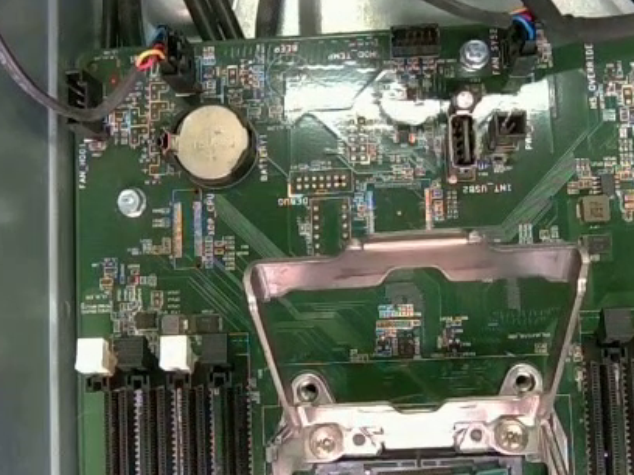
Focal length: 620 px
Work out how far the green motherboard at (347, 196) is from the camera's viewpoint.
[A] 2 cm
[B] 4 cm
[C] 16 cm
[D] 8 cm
[C] 16 cm
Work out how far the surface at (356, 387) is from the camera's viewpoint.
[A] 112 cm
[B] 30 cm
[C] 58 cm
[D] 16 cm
[D] 16 cm
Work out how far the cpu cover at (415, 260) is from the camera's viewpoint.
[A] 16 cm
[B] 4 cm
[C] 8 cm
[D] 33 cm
[A] 16 cm
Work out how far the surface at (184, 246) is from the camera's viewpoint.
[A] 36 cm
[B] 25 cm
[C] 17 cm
[C] 17 cm
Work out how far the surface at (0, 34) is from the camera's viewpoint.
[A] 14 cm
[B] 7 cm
[A] 14 cm
